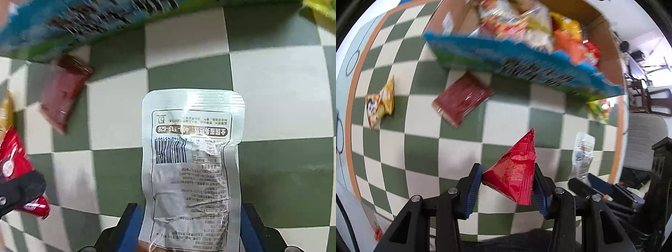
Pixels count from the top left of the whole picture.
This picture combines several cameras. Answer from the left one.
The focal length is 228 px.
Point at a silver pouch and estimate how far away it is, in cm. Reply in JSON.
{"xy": [191, 179], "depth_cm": 11.9}
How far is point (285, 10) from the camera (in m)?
0.148
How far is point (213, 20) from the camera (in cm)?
17.0
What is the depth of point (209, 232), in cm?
12.1
